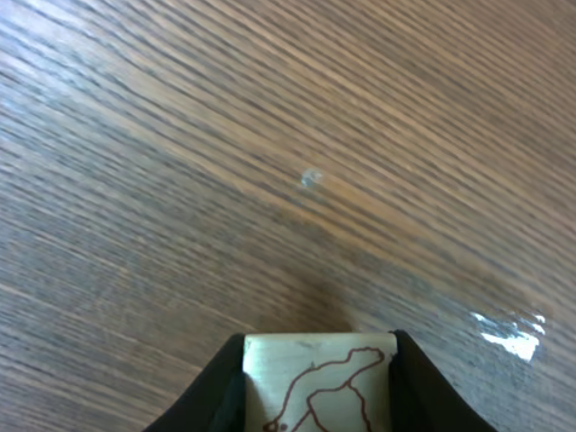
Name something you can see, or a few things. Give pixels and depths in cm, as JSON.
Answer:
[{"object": "pale cube", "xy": [317, 392], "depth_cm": 7.7}]

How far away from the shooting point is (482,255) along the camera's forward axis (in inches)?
4.47

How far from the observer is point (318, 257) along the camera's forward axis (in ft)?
0.351

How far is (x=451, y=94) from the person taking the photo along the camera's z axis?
0.368ft

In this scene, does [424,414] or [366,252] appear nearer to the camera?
[424,414]

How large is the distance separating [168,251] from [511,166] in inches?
4.02

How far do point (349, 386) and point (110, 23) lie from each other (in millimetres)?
101

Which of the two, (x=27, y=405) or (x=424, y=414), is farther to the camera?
(x=27, y=405)

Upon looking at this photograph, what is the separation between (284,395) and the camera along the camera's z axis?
7.6cm

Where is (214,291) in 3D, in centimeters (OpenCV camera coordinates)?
(-1.9, 1.9, 10.3)

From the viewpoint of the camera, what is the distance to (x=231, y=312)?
0.341 feet

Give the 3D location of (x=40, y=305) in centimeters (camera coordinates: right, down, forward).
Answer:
(-5.9, 2.1, 9.8)

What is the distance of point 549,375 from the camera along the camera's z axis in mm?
117

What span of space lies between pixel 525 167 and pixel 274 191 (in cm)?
7.8

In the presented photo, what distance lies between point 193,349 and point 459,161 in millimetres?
91

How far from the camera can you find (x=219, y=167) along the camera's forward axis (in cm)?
10.3

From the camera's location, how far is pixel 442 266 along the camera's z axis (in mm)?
112
